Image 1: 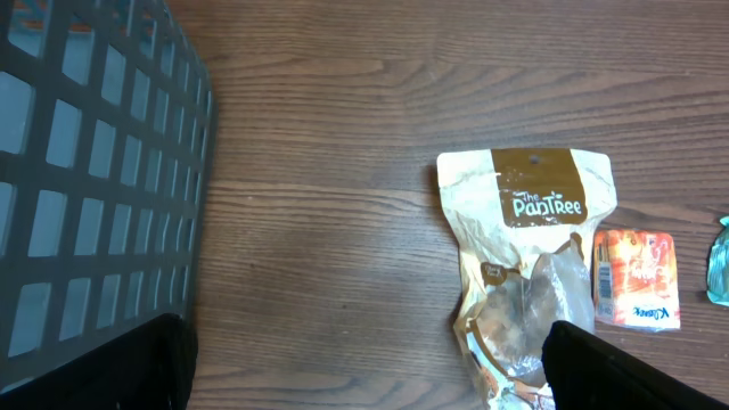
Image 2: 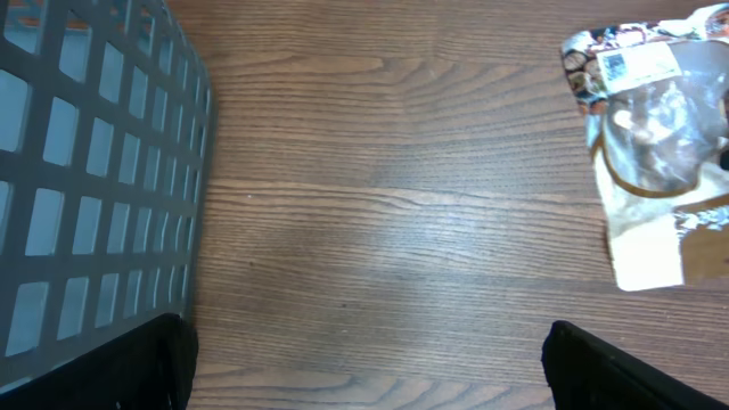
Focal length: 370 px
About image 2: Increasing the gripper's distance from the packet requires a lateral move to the left.
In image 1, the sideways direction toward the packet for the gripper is right.
